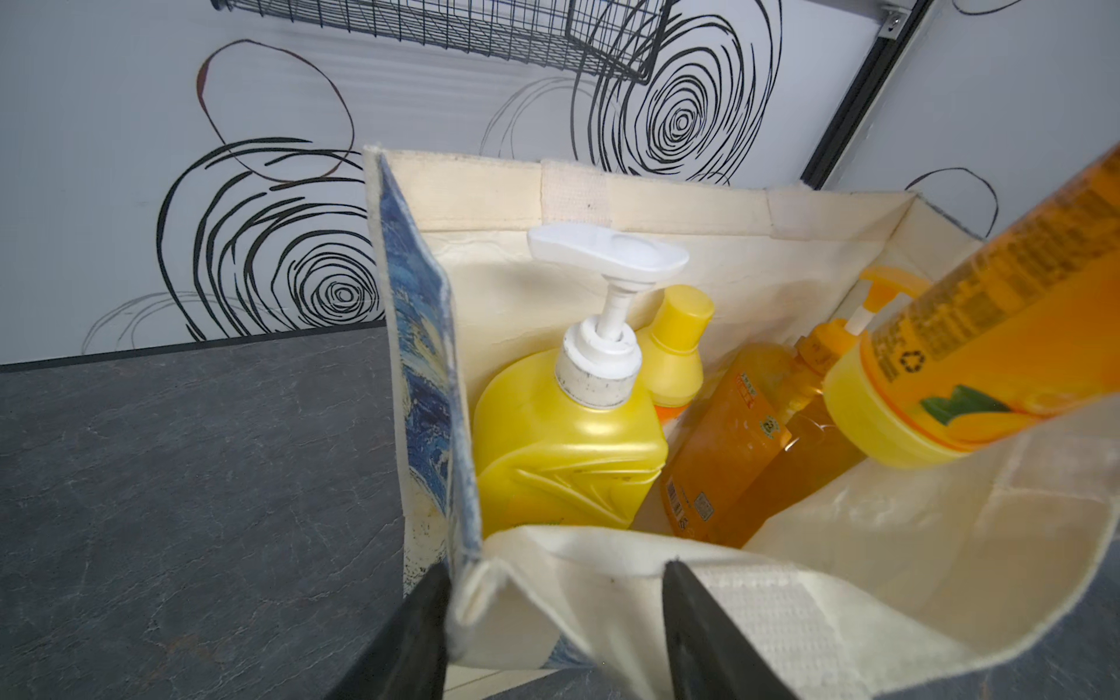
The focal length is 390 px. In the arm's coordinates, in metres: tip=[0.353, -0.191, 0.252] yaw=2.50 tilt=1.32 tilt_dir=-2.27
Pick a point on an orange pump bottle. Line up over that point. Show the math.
Orange pump bottle: at (746, 437)
Where the gripper would land: below the picture
Gap right in the picture ~ 0.156 m
Gap up in the picture ~ 0.133 m
Picture right, in the arm's axes = (cos(yaw), sin(yaw)) = (cos(2.50), sin(2.50)) = (-0.801, 0.598)
Picture up, in the arm's axes = (-sin(yaw), cos(yaw)) = (-0.598, -0.801)
Move = gap right * picture right + gap up * picture up = 0.156 * (-0.801, 0.598) + 0.133 * (-0.598, -0.801) = (-0.204, -0.013) m
Goal = tip + move = (0.353, -0.191) + (-0.204, -0.013) = (0.149, -0.204) m
Distance to move = sqrt((-0.204)**2 + (-0.013)**2) = 0.204 m
Lined up before moving (within 0.02 m)? 0.204 >= 0.02, so no
